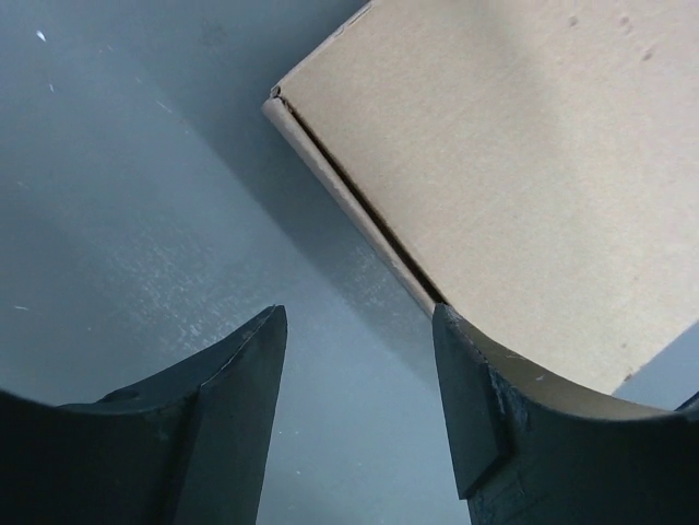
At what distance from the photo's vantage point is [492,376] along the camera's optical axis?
0.087 metres

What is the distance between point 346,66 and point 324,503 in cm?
23.0

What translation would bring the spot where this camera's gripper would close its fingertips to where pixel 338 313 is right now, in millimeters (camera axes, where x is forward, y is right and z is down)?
(66, -10, 6)

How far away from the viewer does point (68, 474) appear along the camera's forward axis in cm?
4.6

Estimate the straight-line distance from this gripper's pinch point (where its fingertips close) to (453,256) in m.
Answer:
0.041

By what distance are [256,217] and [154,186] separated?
1.76 inches

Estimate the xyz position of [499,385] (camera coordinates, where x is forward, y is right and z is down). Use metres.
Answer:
(0.082, 0.028, 0.024)

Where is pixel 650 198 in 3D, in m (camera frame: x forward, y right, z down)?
(0.164, 0.115, -0.025)

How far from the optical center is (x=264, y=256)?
0.658 ft

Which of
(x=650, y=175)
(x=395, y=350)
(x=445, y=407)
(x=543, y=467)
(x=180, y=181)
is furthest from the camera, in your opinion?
(x=395, y=350)

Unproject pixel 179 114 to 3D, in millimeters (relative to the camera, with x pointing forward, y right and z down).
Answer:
(178, -74, -62)

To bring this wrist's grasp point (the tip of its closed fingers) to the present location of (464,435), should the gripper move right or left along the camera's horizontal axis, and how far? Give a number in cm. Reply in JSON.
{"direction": "right", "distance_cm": 2.6}

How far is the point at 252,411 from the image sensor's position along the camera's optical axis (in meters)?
0.105

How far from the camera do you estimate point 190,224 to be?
190 mm

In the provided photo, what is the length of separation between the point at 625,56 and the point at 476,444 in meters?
0.141

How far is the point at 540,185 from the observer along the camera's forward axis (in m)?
0.153

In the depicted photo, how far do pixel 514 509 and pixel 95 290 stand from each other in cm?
18.7

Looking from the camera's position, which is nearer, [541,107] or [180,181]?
[541,107]

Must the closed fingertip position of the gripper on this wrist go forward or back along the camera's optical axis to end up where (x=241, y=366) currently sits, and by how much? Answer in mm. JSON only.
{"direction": "back", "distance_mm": 53}

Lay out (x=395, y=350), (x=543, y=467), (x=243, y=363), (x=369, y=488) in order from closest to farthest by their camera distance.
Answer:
1. (x=543, y=467)
2. (x=243, y=363)
3. (x=395, y=350)
4. (x=369, y=488)

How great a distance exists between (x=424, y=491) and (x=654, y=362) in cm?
16.7

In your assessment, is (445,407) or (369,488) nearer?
(445,407)

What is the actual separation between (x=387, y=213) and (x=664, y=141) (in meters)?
0.111

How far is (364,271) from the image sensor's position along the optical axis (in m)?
0.213

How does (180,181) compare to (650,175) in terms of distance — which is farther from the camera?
(180,181)

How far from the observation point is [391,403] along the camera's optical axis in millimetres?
236

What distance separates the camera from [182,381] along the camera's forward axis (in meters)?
0.084
